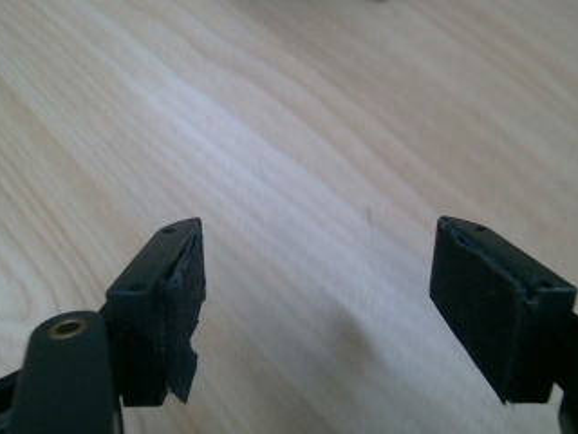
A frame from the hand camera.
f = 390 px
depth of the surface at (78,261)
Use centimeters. 12.6cm
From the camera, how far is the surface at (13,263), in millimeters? 122mm
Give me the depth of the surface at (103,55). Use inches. 6.3in
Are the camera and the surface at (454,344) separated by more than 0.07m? yep
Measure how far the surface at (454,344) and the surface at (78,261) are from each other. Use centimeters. 12.6cm
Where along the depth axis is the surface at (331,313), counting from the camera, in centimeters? 13.0cm
